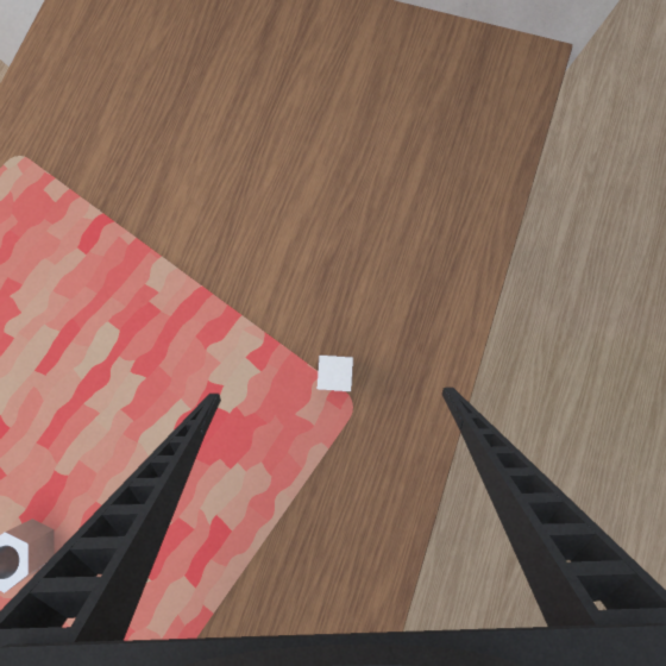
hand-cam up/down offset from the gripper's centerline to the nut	down: 18 centimeters
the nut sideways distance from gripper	left: 24 centimeters
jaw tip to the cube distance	10 centimeters
